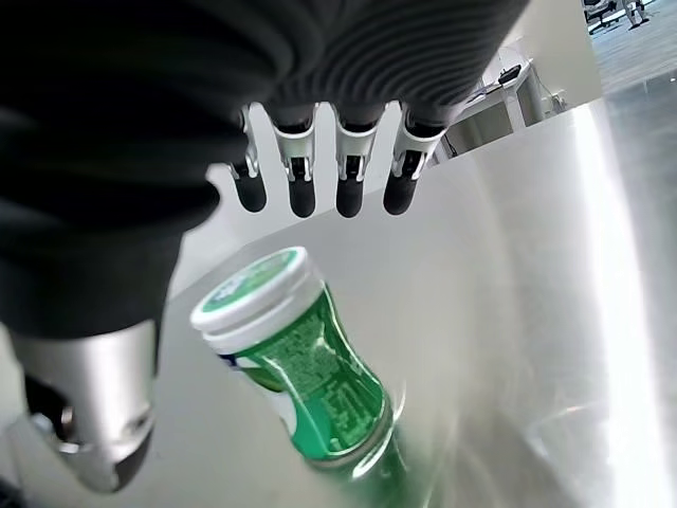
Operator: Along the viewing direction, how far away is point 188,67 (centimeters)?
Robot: 4.5 centimeters.
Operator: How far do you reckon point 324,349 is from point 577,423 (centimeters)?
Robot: 9.9 centimeters.
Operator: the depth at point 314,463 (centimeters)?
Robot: 15.4 centimeters.
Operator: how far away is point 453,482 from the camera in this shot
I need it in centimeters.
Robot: 12.9 centimeters.
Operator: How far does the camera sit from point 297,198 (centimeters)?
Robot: 17.4 centimeters.
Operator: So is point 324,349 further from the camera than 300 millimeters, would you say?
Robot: Nope.
